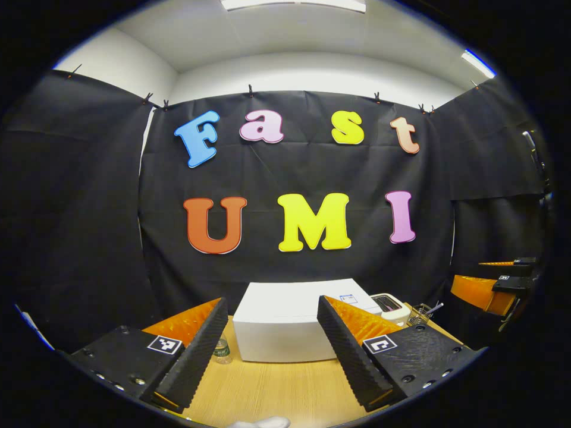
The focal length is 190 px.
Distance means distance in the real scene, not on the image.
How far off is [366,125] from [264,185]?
2.310 feet

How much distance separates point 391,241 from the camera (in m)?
0.827

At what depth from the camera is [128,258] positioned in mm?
648

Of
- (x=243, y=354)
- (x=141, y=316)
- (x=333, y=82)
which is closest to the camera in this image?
(x=243, y=354)

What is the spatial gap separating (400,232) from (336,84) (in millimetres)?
1069

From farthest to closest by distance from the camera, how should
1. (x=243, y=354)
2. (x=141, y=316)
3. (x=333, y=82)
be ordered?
1. (x=333, y=82)
2. (x=141, y=316)
3. (x=243, y=354)

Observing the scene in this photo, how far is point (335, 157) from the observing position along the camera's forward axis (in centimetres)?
86.0

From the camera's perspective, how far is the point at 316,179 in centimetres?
85.6

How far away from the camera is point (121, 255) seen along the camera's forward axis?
2.015 ft

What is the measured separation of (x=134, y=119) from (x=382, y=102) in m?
1.481

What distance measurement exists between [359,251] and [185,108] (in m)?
1.276

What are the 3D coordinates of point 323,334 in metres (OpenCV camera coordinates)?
(0.104, 0.354, 0.391)

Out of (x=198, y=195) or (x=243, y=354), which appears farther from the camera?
(x=198, y=195)

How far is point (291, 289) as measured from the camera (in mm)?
578

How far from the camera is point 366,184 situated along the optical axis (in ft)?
2.853

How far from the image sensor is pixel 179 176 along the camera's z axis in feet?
2.644

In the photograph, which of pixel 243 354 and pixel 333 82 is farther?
pixel 333 82

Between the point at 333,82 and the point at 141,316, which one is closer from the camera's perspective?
the point at 141,316

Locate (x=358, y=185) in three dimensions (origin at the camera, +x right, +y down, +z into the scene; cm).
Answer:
(35.8, -15.7, 87.5)

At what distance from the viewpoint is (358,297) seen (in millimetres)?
473

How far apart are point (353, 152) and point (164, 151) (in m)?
0.972

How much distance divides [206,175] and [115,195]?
1.552ft

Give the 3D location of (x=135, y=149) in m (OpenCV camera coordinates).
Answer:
(-0.756, -0.382, 0.693)
